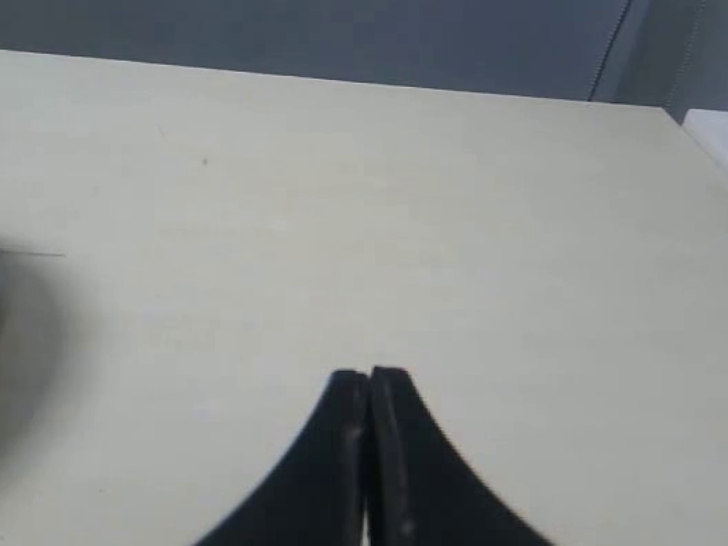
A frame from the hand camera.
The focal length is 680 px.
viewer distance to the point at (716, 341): 16 inches.
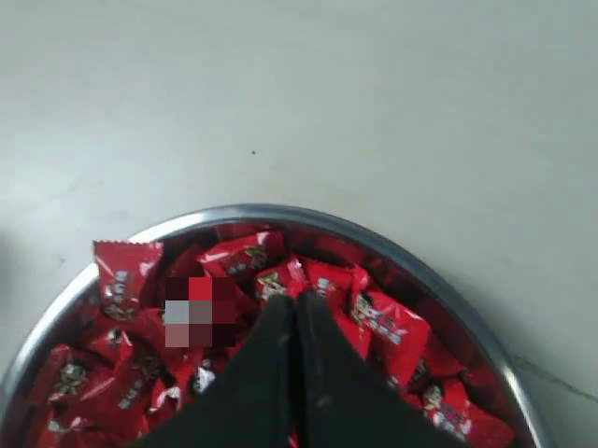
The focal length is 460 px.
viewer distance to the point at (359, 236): 8 inches.
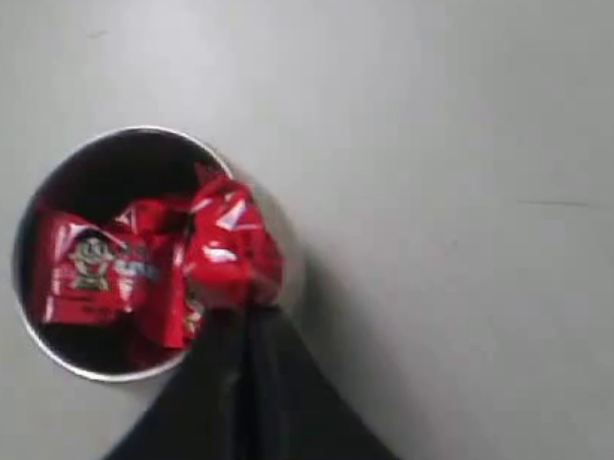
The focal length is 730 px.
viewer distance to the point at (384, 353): 10 inches.
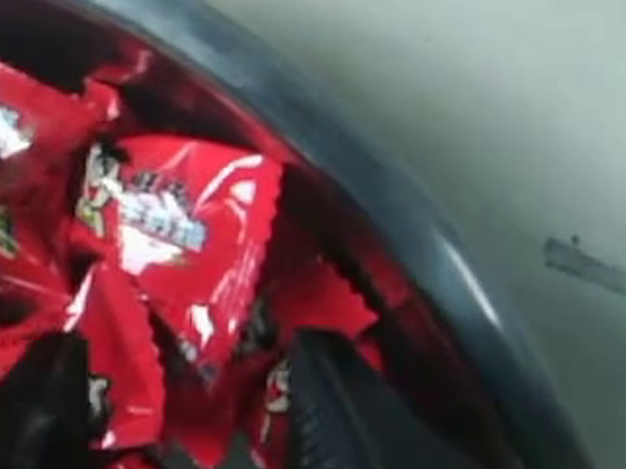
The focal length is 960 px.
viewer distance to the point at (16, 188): 6 inches.
